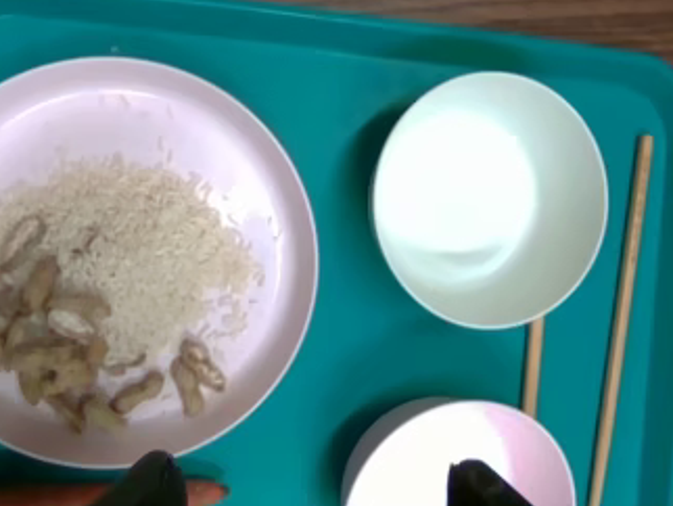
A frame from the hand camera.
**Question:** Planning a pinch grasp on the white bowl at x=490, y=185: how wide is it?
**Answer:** Roughly 11 cm

